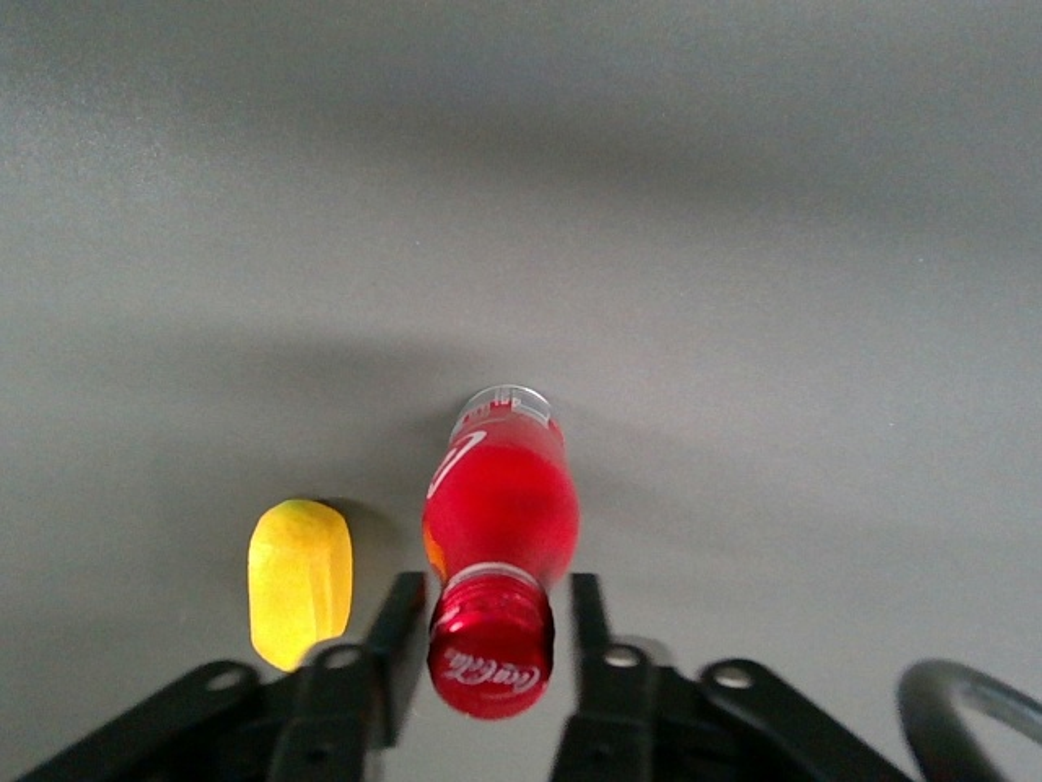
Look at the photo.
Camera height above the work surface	29.4 centimeters
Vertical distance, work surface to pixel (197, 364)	0.0 centimeters
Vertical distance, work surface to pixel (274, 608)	4.3 centimeters
